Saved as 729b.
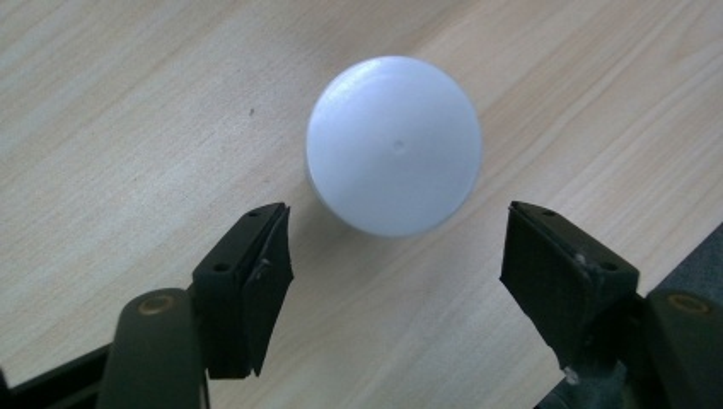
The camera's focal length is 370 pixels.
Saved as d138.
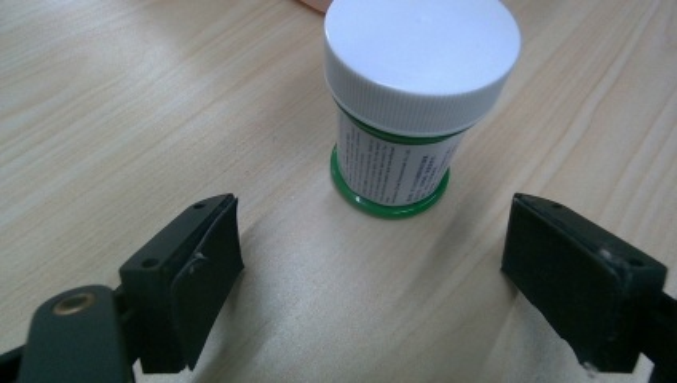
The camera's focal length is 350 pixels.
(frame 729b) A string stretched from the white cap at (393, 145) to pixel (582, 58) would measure 11.6 cm.
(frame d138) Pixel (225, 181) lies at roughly 11.6 cm from the camera.
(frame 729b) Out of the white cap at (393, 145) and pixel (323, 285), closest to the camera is the white cap at (393, 145).
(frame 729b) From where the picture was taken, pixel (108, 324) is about 12.5 cm away.
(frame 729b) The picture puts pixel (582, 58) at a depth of 14.9 cm.
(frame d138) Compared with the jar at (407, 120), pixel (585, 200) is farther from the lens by 4.6 cm.
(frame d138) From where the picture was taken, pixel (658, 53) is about 14.8 cm away.
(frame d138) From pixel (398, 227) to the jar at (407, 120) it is 4.8 cm.
